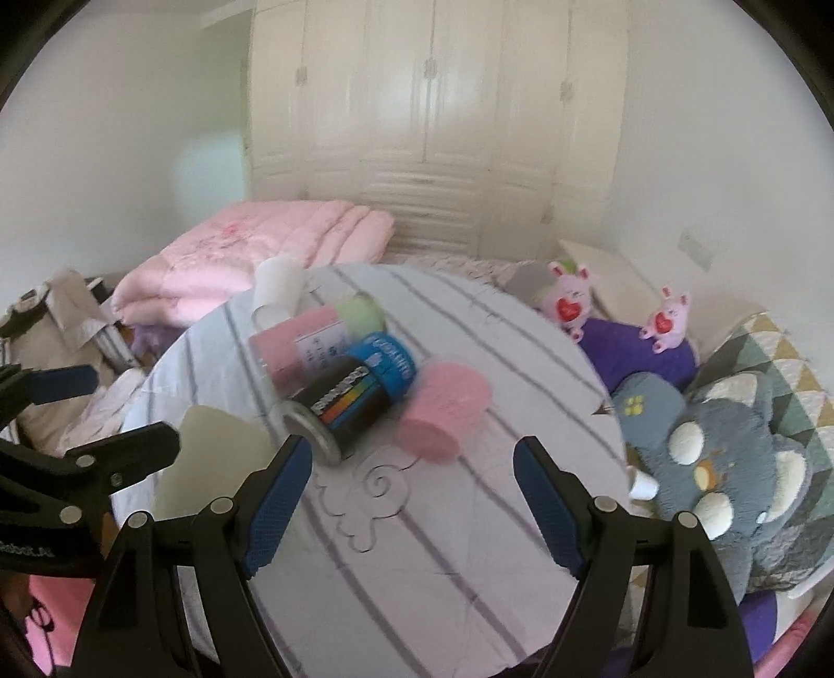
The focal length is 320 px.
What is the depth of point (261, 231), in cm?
110.8
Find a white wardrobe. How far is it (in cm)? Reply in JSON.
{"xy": [467, 118], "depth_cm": 145.0}
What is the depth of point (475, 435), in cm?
27.7
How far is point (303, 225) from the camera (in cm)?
118.0
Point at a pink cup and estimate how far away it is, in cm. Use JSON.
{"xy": [450, 401], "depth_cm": 23.7}
